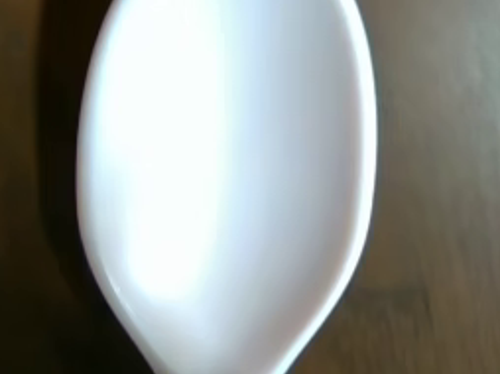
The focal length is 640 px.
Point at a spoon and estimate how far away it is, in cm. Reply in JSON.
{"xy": [227, 109], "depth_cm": 7.0}
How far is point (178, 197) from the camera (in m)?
0.074
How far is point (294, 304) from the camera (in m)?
0.080
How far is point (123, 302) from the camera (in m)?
0.077
